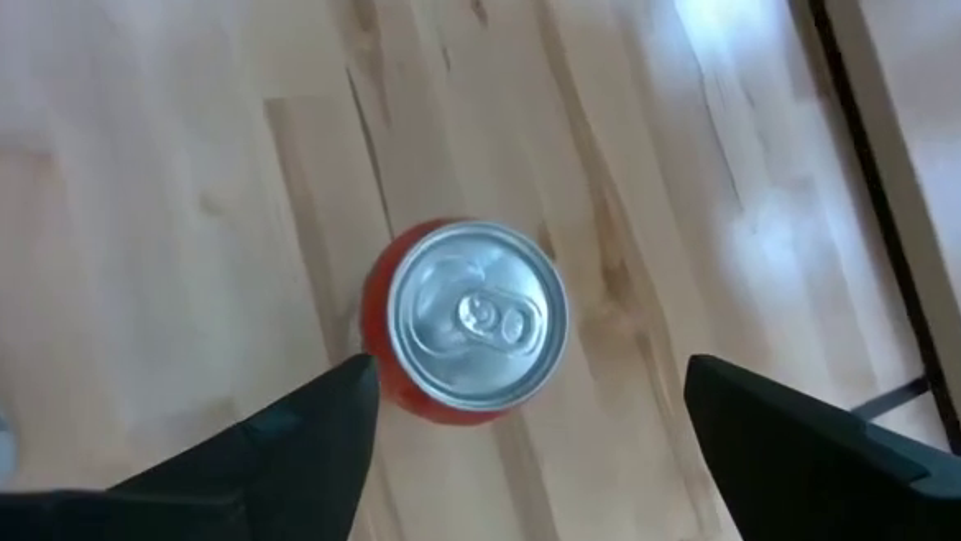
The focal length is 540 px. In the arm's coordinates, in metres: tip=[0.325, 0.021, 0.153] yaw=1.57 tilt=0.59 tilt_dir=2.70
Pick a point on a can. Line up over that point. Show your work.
Can: pixel (464, 305)
Spot straight below the gripper: (493, 381)
Error right in the picture ≈ -0.008 m
Error up in the picture ≈ 0.021 m
Picture right, in the arm's axes = (cos(yaw), sin(yaw)) = (cos(1.57), sin(1.57)) = (0.001, 1.000)
Picture up, in the arm's axes = (-sin(yaw), cos(yaw)) = (-1.000, 0.001)
Move = error right * picture right + error up * picture up = -0.008 * (0.001, 1.000) + 0.021 * (-1.000, 0.001) = (-0.021, -0.008) m
Target = tip + move = (0.325, 0.021) + (-0.021, -0.008) = (0.304, 0.013) m
Distance to move = sqrt((-0.021)^2 + (-0.008)^2) = 0.022 m
Lined up before the move (within 0.02 m)? 0.022 >= 0.02, so no
